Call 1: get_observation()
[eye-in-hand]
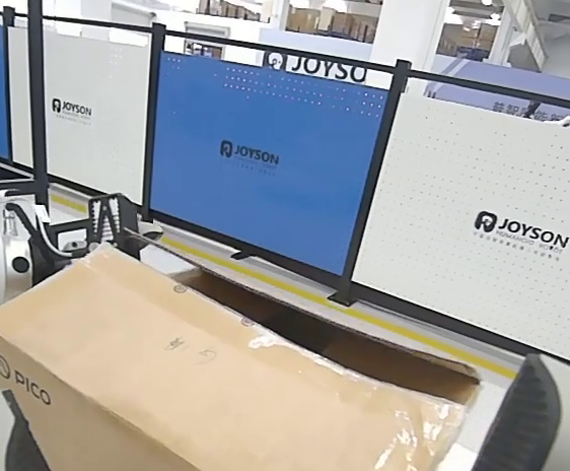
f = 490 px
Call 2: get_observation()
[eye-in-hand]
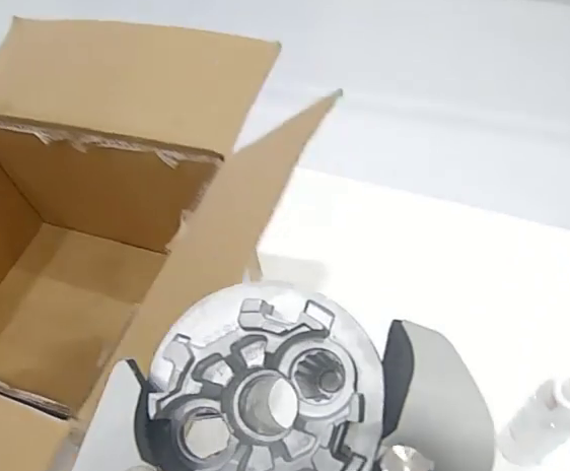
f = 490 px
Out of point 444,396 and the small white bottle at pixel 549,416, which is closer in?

point 444,396

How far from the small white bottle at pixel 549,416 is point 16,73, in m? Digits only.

0.56

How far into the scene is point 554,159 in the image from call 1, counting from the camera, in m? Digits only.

2.17

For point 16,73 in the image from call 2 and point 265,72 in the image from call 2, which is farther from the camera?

point 16,73 in the image from call 2

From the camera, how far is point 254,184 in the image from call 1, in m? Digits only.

2.95

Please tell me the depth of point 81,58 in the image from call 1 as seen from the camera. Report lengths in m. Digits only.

3.43

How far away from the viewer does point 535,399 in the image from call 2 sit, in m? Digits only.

0.32

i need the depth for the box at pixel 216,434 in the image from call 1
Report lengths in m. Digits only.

0.26

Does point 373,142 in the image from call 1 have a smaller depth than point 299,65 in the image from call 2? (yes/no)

No.

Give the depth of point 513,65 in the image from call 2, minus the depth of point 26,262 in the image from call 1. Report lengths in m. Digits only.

1.31

